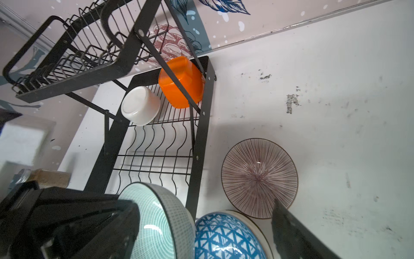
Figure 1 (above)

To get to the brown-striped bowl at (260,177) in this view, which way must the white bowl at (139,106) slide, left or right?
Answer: Right.
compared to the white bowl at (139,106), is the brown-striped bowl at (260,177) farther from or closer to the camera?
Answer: Closer.
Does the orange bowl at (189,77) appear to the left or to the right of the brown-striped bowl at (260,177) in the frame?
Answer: Left.
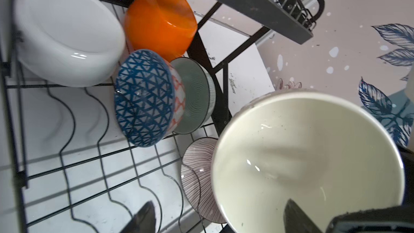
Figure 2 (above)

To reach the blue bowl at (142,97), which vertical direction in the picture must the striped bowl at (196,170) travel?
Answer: Up.
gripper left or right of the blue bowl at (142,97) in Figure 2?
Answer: Right.
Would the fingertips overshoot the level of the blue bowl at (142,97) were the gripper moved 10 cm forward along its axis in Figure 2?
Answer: Nope.
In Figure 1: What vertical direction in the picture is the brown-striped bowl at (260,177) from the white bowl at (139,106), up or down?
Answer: Down.
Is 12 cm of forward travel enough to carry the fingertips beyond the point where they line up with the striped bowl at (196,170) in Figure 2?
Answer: Nope.
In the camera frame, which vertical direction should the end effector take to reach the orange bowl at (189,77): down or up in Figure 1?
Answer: Up.
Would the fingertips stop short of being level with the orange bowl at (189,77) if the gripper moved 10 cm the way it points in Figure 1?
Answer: Yep.
